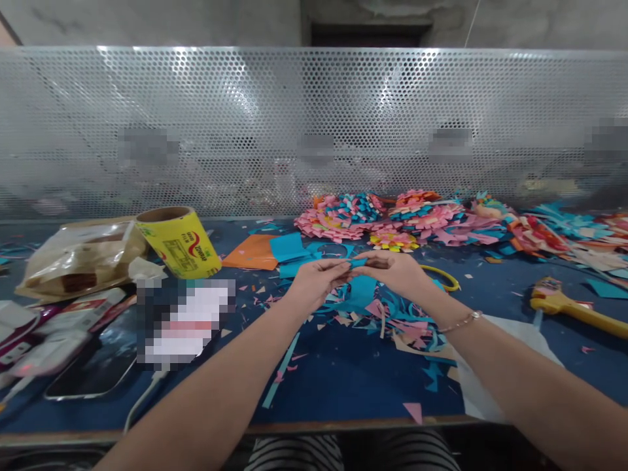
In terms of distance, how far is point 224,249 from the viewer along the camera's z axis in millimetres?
514

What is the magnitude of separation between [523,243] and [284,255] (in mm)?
528

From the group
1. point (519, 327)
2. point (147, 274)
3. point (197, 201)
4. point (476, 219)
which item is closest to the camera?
point (519, 327)

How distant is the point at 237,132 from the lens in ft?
3.49

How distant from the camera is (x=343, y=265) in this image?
0.31 meters

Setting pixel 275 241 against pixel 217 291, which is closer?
pixel 217 291

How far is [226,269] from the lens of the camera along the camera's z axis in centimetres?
44.2

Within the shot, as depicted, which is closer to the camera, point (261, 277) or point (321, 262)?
point (321, 262)

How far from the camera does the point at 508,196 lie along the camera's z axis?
2.362 feet

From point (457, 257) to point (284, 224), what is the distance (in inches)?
18.00

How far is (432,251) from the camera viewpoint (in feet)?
1.60

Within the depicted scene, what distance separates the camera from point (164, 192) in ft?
3.03

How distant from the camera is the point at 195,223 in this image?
0.36 meters

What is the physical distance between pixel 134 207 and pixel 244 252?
593 millimetres

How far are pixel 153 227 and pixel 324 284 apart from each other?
0.903ft

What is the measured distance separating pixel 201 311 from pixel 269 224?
0.37 meters

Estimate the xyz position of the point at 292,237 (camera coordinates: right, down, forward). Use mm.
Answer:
(-48, 5, 485)

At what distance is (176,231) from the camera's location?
333mm

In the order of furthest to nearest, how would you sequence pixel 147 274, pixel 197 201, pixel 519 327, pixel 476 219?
pixel 197 201 > pixel 476 219 > pixel 147 274 > pixel 519 327

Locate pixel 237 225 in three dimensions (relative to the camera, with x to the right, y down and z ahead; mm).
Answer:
(-233, -41, 653)

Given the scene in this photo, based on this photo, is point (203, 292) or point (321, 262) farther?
point (203, 292)

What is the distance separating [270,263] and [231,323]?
6.60 inches

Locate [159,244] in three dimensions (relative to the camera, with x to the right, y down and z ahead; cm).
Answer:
(-24.5, 1.9, 34.1)
